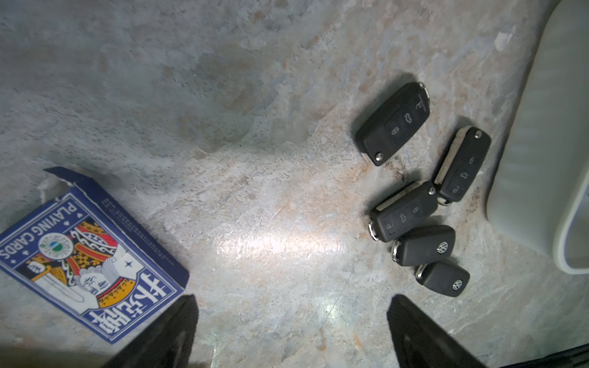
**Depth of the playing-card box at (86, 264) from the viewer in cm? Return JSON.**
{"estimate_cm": 12.1}

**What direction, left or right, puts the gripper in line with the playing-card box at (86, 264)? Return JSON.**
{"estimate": "left"}

